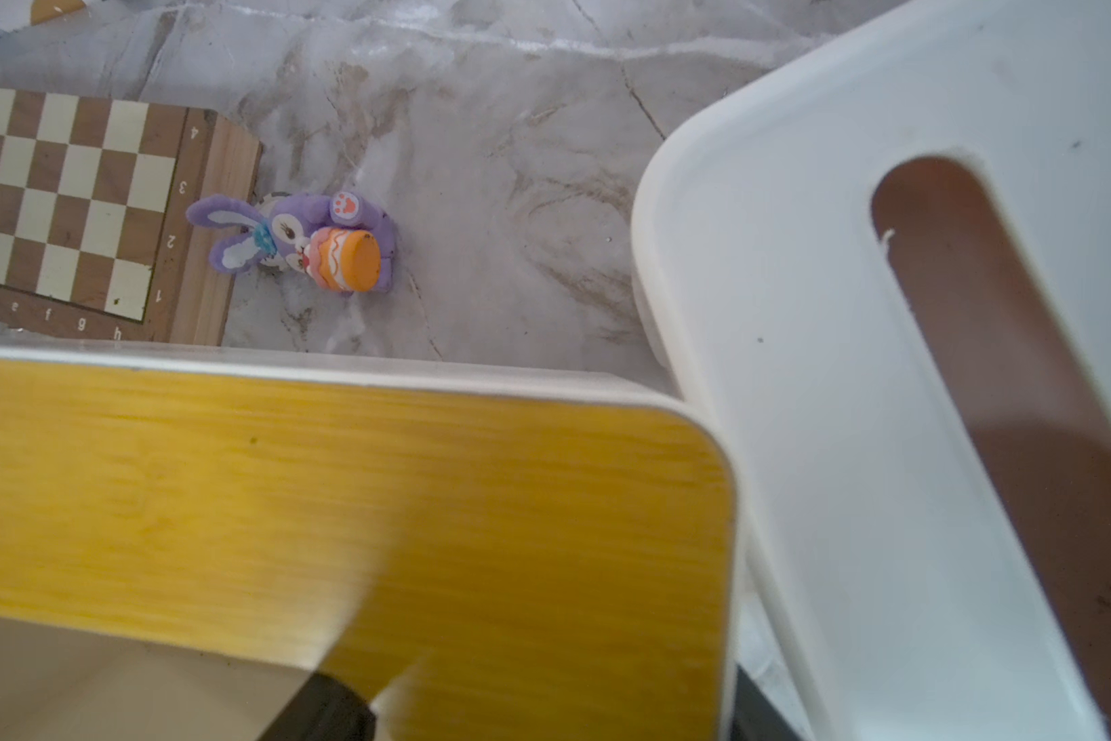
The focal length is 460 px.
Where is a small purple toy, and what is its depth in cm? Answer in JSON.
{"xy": [329, 238], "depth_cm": 18.8}
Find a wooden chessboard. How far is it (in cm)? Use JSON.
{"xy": [45, 190], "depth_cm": 24.3}
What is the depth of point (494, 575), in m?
0.068
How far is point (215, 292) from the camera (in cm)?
23.6
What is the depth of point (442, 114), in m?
0.222
